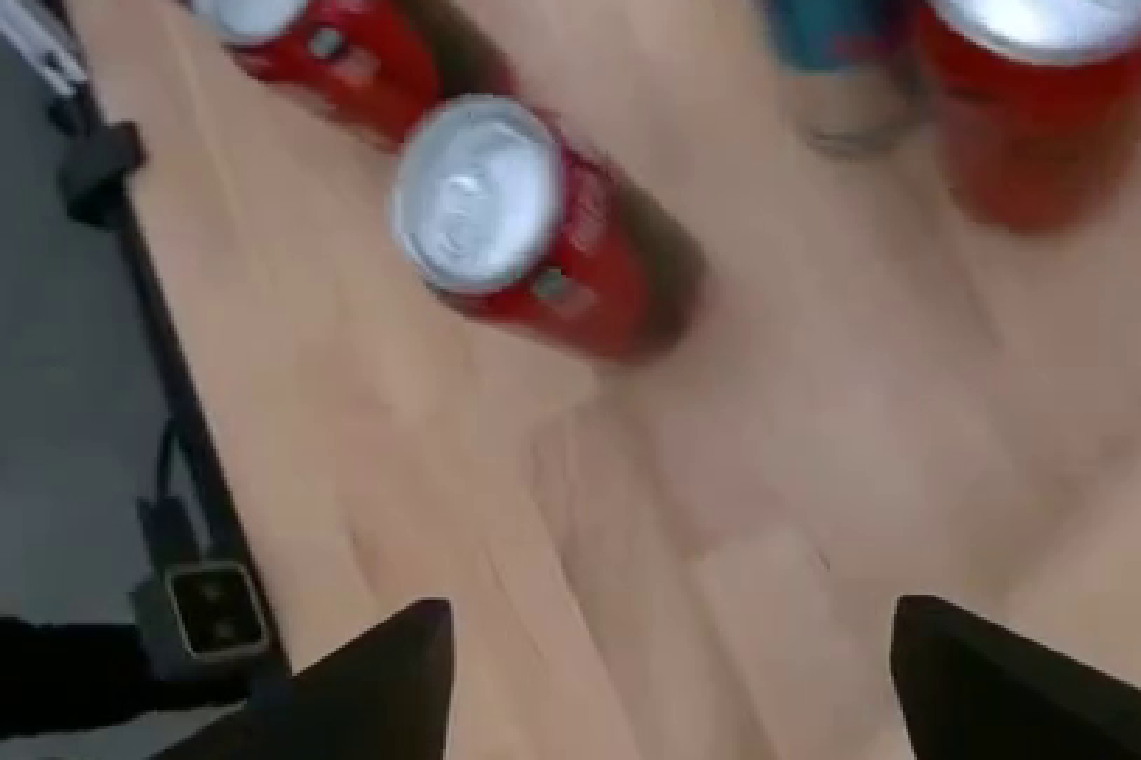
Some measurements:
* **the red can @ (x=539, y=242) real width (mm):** 57
